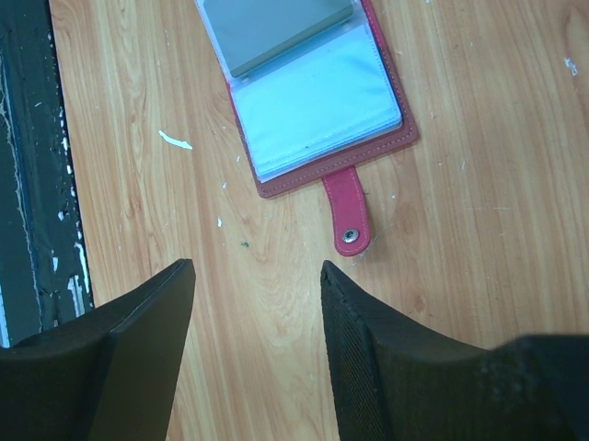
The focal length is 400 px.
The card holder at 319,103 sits 13.0 cm from the gripper's fingertips.
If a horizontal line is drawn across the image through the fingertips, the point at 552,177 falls above it.
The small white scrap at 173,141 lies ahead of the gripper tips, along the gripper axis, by 15.4 cm.
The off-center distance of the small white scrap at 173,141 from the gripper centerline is 6.6 cm to the left.
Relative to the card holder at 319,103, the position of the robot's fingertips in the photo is lower.
